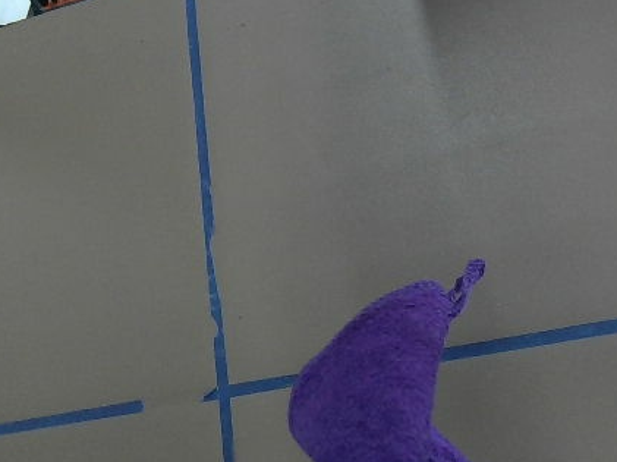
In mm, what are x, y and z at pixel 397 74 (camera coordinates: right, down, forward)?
(75, -131, 567)

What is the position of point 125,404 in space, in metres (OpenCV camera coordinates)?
(-0.151, 0.143, 0.565)

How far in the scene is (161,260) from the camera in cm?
58.8

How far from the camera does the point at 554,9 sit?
54.0cm

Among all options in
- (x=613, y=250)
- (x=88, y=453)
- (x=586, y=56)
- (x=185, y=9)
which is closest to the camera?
(x=613, y=250)

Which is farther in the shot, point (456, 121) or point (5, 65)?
point (5, 65)

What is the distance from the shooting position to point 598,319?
1.558ft

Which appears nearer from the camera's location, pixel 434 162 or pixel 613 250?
pixel 613 250

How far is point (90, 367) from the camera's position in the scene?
1.912 feet

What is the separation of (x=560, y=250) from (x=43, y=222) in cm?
45.2

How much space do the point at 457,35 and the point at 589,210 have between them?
7.11 inches

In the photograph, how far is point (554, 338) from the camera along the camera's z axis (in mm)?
481

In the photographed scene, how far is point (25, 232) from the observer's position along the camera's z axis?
0.64m

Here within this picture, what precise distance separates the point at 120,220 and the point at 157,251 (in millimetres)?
49

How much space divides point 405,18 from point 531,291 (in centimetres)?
25.4

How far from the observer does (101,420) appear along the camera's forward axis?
1.861 feet

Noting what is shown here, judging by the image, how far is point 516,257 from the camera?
19.77 inches

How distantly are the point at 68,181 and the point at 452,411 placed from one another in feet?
1.31

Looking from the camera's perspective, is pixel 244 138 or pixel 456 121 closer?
pixel 456 121

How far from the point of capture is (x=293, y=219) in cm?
56.3

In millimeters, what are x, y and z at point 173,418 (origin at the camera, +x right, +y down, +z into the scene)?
(-109, 151, 549)

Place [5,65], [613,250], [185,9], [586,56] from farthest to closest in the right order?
[5,65]
[185,9]
[586,56]
[613,250]

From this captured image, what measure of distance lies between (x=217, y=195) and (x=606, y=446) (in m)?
0.36
